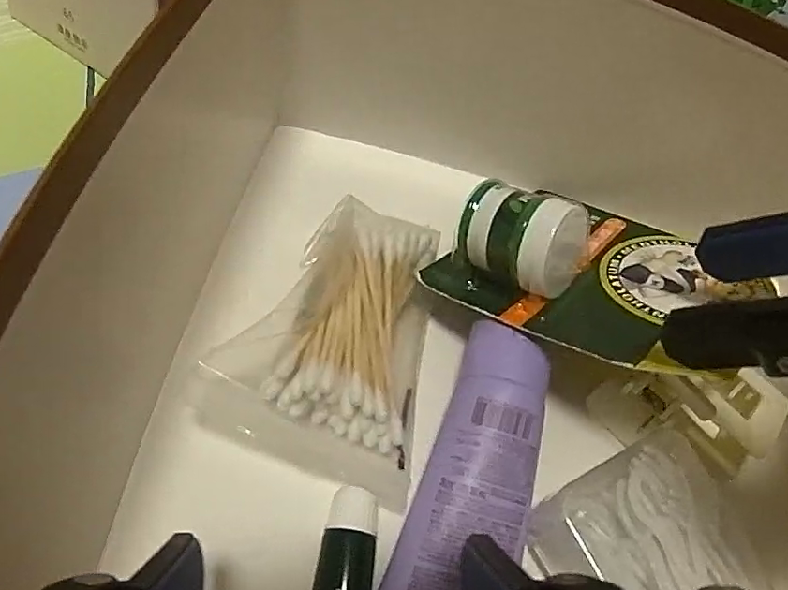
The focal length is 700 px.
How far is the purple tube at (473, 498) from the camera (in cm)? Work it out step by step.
Real span ≈ 3.5 cm
Opposite edges: (417, 487), (528, 509)
Span in pixels = √((528 − 417)² + (509 − 487)²) = 113 px
Distance = focal length × real span / span in pixels = 700 × 3.5 / 113 = 21.7 cm
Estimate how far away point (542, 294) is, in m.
0.213
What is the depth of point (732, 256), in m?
0.175
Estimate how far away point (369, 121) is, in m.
0.268
